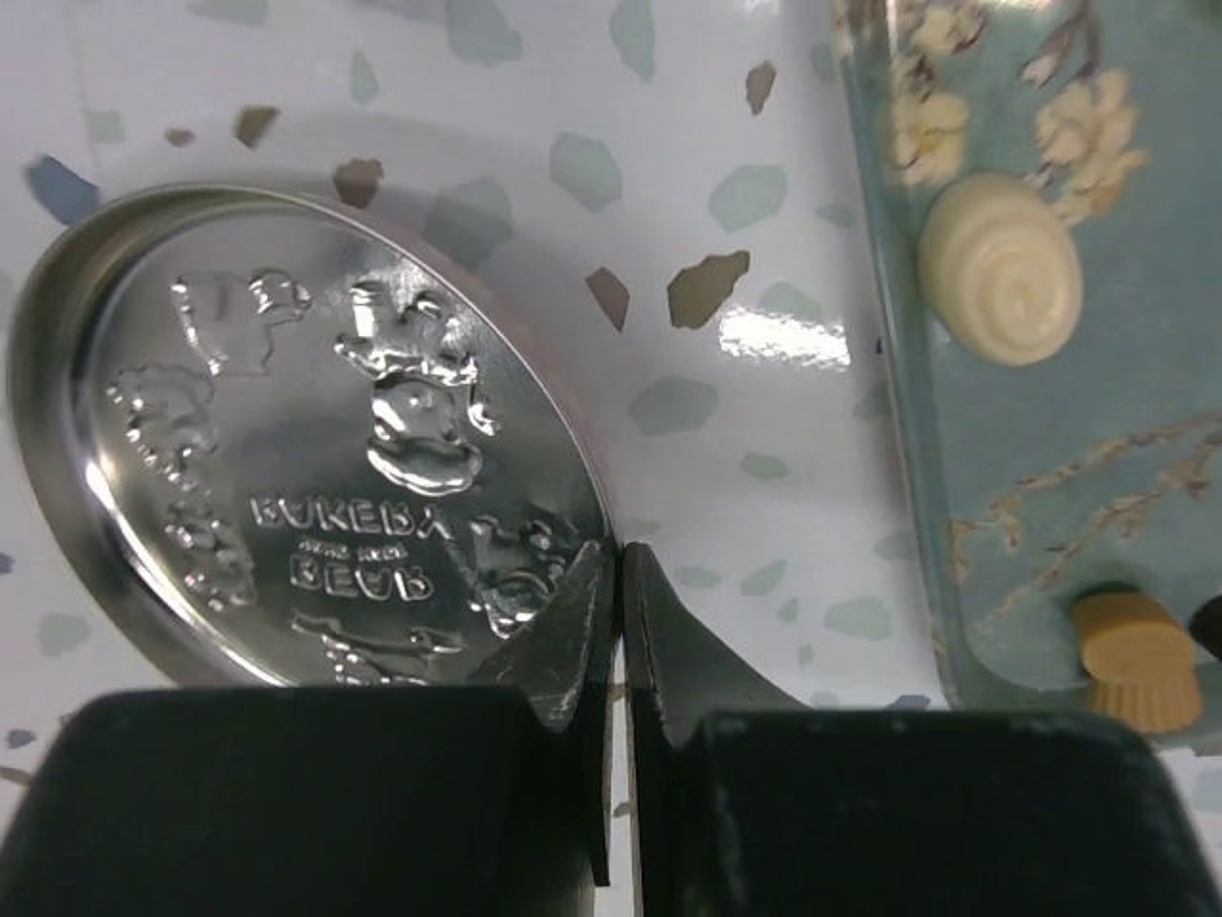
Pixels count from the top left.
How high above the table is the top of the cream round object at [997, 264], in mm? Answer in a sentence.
The top of the cream round object at [997, 264] is 19 mm above the table.
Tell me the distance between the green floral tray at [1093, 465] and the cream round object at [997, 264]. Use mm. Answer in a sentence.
The actual distance between the green floral tray at [1093, 465] and the cream round object at [997, 264] is close to 64 mm.
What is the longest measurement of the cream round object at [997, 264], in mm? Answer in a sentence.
The object referred to as the cream round object at [997, 264] is roughly 36 mm long.
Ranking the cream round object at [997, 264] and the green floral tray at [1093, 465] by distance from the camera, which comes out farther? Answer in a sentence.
Between the green floral tray at [1093, 465] and the cream round object at [997, 264], the one that lies farther from the camera is the green floral tray.
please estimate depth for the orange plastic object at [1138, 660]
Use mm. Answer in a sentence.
From the lens, the orange plastic object at [1138, 660] is about 180 mm away.
